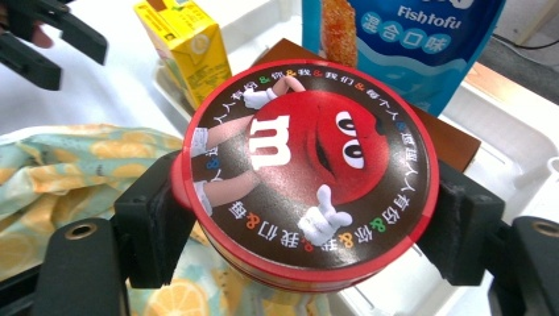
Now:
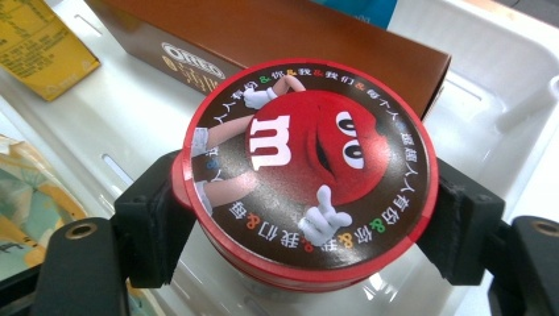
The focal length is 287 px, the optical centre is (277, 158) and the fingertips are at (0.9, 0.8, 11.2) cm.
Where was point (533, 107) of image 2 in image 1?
[538, 174]
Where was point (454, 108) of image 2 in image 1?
[484, 167]
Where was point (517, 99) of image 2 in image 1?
[530, 166]
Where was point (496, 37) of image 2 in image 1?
[517, 125]
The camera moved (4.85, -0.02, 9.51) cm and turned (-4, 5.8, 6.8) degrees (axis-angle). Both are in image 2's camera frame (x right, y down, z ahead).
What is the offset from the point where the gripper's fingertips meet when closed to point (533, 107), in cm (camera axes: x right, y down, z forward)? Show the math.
Same point in image 1: (538, 174)
Lens distortion: small
Without the rotation = (538, 174) rotated by (4, -5.8, -6.8) degrees = (489, 127)
Parallax in x = 489 - 533 = -44 px
Pixels from centre = 489 - 277 = 212 px
Depth = (focal length * move right - pixels from centre * move ahead) / parallax = (287 * 4.85 - 212 * 9.51) / (-44) = (1391.95 - 2016.12) / (-44) = -624.17 / (-44) = 14.2 cm
Right of the camera: about 12.8 cm
Down from the camera: about -2.6 cm
From the fingertips = (right, down, depth) - fingertips = (12.8, -2.6, 14.2) - (0.9, 0.8, 11.2) = (11.9, -3.4, 3.0) cm
Between the fingers? no
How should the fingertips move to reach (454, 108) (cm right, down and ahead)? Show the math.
Same point in image 1: (484, 167)
Lens distortion: small
Without the rotation = (484, 167) rotated by (4, -5.8, -6.8) degrees = (442, 126)
Parallax in y = 126 - 108 = 18 px
Pixels from centre = 126 - 158 = -32 px
Depth = (focal length * move down - pixels from centre * move ahead) / parallax = (287 * (-0.02) - (-32) * 9.51) / 18 = (-5.74 - (-304.32)) / 18 = 298.58 / 18 = 16.6 cm
Right of the camera = (x - centre x) * depth / focal length = (454 - 277) * 16.6 / 287 = 10.2 cm
Down from the camera = (y - centre y) * depth / focal length = (108 - 158) * 16.6 / 287 = -2.9 cm
From the fingertips = (right, down, depth) - fingertips = (10.2, -2.9, 16.6) - (0.9, 0.8, 11.2) = (9.3, -3.7, 5.4) cm
Between the fingers? no
